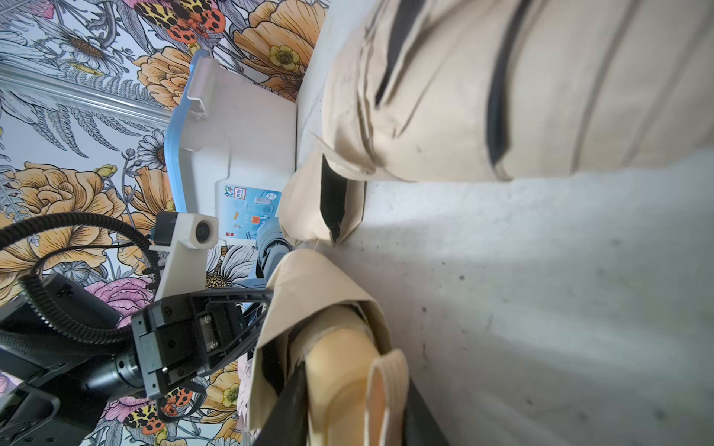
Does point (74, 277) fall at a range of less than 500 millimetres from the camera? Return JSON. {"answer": false}
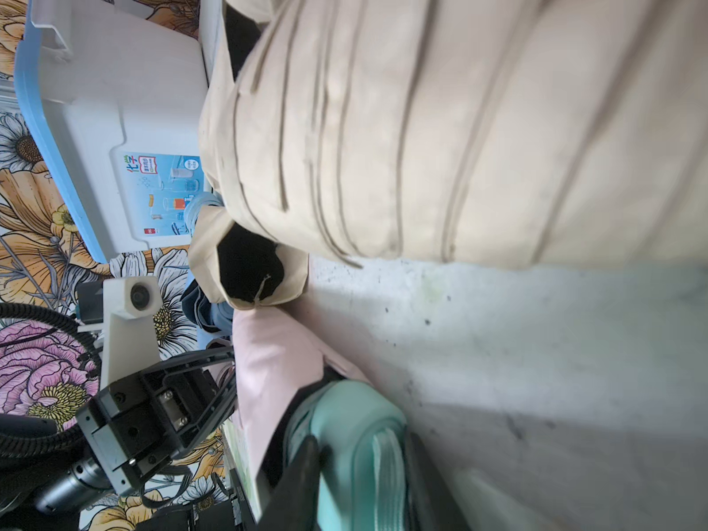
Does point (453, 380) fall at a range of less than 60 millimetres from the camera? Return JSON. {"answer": false}
